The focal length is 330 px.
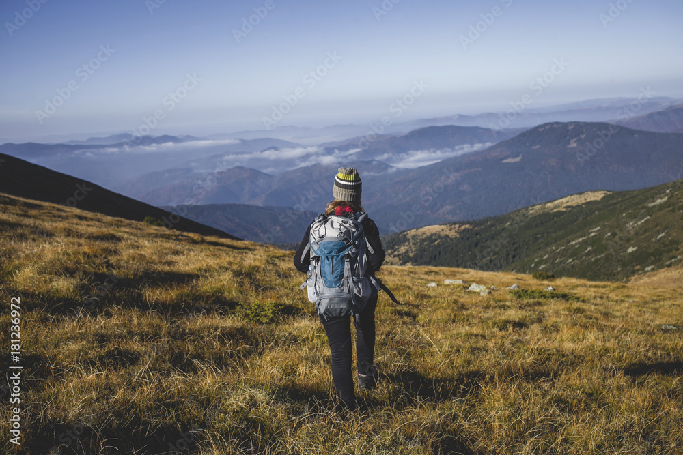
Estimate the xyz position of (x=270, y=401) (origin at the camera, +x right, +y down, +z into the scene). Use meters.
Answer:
(-0.80, 1.96, 3.75)

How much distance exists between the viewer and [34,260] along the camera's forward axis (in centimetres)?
718

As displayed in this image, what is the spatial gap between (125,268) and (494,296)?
12533 mm

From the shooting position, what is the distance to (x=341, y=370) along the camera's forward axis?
3.90 m

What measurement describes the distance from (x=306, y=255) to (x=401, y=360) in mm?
2322

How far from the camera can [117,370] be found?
415cm

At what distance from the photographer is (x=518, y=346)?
648 centimetres

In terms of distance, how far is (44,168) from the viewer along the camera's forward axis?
7188 cm

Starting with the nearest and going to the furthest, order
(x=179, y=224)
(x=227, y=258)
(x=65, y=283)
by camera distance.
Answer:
1. (x=65, y=283)
2. (x=227, y=258)
3. (x=179, y=224)

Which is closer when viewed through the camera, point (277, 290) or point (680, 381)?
point (680, 381)

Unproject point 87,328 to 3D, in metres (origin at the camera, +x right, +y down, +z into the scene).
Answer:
(-3.78, 1.50, 4.95)

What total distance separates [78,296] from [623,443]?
323 inches

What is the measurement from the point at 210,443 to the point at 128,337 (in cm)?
262

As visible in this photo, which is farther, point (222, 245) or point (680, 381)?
point (222, 245)

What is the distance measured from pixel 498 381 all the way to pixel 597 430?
117 cm

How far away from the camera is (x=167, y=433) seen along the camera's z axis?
3.24 metres

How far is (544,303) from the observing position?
13094 mm

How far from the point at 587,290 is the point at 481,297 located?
15144 mm

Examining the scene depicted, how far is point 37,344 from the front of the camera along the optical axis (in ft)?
14.6

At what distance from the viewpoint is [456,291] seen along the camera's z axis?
14.0 meters

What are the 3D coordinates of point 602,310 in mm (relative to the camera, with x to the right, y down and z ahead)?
(9751, 3110, 12438)

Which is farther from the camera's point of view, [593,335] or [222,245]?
[222,245]

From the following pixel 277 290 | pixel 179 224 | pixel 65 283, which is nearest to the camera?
pixel 65 283
